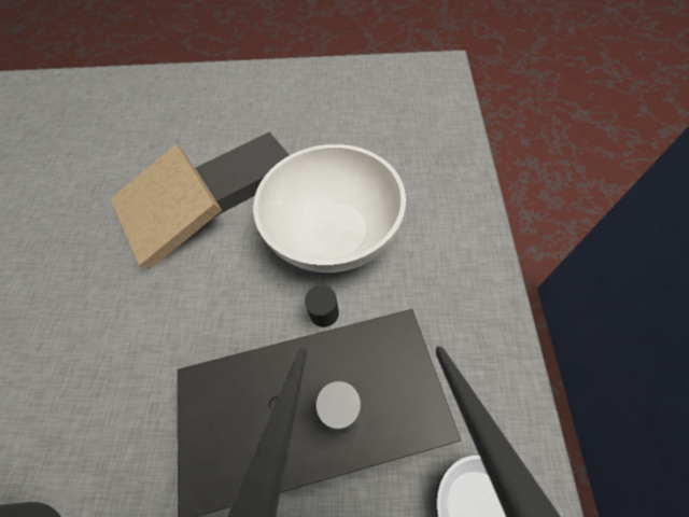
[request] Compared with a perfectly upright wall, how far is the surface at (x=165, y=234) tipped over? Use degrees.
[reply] about 73 deg
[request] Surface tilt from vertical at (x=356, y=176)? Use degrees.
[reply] about 34 deg
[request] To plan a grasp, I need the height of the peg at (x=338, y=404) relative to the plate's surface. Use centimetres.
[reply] about 3 centimeters
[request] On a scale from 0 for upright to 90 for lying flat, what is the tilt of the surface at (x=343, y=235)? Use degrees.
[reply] about 90 deg
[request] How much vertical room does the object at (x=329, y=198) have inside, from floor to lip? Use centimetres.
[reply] about 4 centimeters
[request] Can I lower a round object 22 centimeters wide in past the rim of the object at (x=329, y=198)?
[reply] no
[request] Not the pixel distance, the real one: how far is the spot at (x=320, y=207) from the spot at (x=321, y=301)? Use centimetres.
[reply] about 10 centimeters
